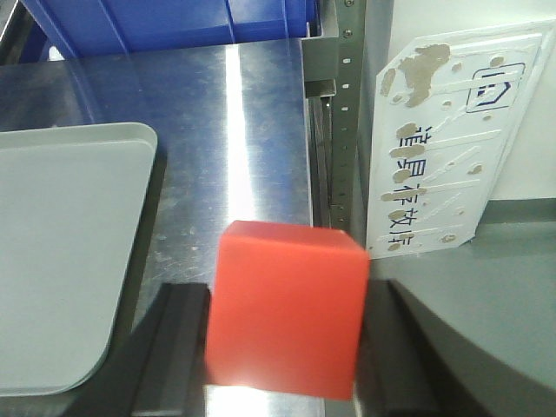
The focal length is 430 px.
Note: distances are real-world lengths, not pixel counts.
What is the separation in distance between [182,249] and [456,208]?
869 mm

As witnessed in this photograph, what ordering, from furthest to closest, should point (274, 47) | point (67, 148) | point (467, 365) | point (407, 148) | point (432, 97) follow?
point (407, 148) → point (432, 97) → point (274, 47) → point (67, 148) → point (467, 365)

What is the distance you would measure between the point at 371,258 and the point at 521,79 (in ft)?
1.841

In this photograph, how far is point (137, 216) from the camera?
0.337 meters

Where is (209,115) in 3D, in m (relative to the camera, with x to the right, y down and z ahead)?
(-0.065, -0.077, 0.432)

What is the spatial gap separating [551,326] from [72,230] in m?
1.075

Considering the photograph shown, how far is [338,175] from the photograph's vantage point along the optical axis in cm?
88.0

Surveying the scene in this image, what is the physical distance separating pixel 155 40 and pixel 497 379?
1.692ft

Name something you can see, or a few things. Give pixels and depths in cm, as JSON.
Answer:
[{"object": "tray", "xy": [52, 261], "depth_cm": 33.6}, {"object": "table", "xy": [234, 130], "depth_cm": 41.5}, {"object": "red block", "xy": [287, 313], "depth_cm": 9.4}]

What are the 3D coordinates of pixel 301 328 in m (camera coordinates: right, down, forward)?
(0.006, 0.029, 0.094)

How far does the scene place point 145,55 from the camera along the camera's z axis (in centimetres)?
50.8

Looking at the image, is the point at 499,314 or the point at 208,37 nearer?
the point at 208,37

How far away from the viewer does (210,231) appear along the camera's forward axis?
0.344m

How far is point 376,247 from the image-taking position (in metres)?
1.124

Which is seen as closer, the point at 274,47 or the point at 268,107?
the point at 268,107

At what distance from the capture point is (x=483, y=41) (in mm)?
728

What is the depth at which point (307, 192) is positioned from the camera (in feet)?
1.175

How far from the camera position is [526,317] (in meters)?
1.030
